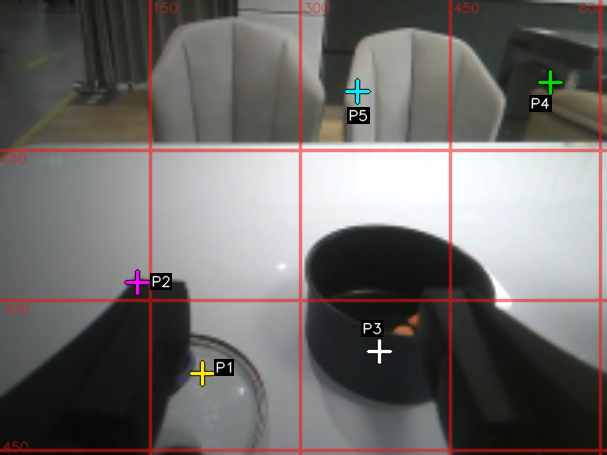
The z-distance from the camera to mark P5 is 50.9 inches.
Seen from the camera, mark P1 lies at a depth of 16.5 inches.
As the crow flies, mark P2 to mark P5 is 49.0 inches.
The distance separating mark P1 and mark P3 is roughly 6.5 inches.
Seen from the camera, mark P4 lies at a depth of 80.6 inches.
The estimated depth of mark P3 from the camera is 14.3 inches.
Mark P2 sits 4.4 inches from the camera.
